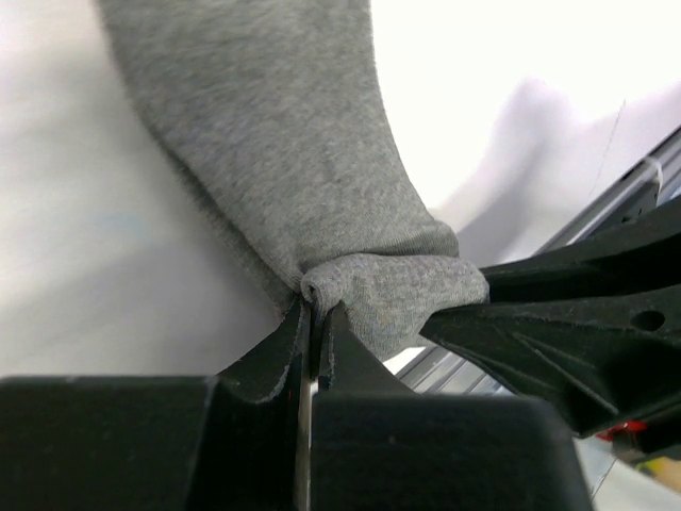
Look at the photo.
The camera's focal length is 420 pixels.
The estimated distance from the surface at (98, 27) to the surface at (79, 26) is 0.4 cm.
The direct distance between the surface at (213, 210) and the surface at (36, 40) works out to 5.7 cm.
From the lens, the surface at (79, 26) is about 9.8 cm away.
In this image, the depth of the surface at (463, 97) is roughly 19.6 cm.
Measured in 3D, the distance from the surface at (463, 97) to the surface at (216, 148) is 12.8 cm.
